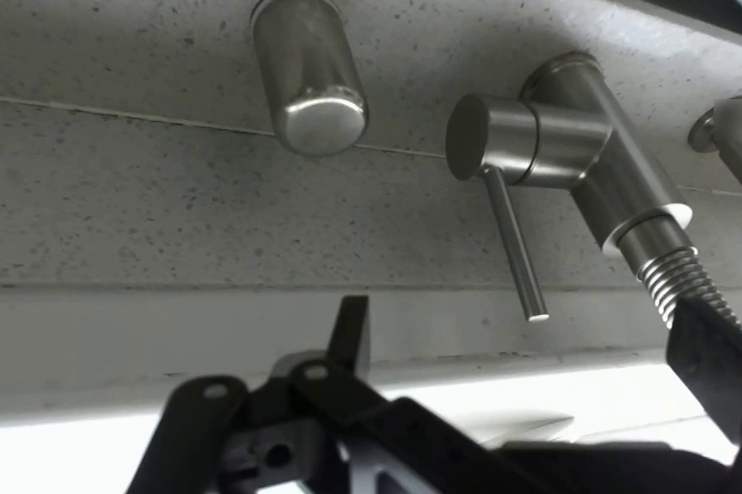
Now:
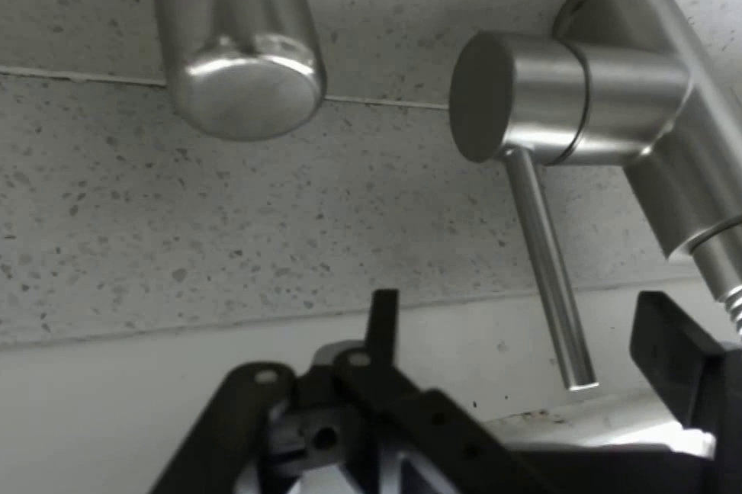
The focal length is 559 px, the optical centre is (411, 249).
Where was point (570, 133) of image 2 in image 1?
[527, 160]
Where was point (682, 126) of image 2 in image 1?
[605, 158]
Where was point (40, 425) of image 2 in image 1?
[172, 336]
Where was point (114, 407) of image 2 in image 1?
[218, 330]
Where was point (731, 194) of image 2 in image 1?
[640, 200]
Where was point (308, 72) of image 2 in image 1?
[359, 111]
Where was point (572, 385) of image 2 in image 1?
[530, 316]
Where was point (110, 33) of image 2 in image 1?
[216, 93]
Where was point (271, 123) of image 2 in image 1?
[332, 142]
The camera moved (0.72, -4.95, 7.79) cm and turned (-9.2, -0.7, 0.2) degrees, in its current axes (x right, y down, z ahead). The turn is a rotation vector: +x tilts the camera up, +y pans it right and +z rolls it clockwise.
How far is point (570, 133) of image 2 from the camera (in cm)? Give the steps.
In image 1: (527, 160)
Lens distortion: small
Without the rotation = (527, 160) rotated by (9.2, 0.7, -0.2) degrees = (538, 64)
Shift in y = 64 − 133 = -69 px
Pixels from centre = 64 − 249 = -185 px
Depth = (focal length × move down − pixels from centre × move ahead) ÷ shift = (559 × (-4.95) − (-185) × 7.79) ÷ (-69) = (-2767.05 − (-1441.15)) ÷ (-69) = -1325.9 ÷ (-69) = 19.2 cm
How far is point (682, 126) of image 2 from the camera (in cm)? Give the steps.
In image 1: (605, 158)
Lens distortion: small
Without the rotation = (605, 158) rotated by (9.2, 0.7, -0.2) degrees = (620, 61)
Shift in y = 61 − 126 = -65 px
Pixels from centre = 61 − 249 = -188 px
Depth = (focal length × move down − pixels from centre × move ahead) ÷ shift = (559 × (-4.95) − (-188) × 7.79) ÷ (-65) = (-2767.05 − (-1464.52)) ÷ (-65) = -1302.53 ÷ (-65) = 20.0 cm
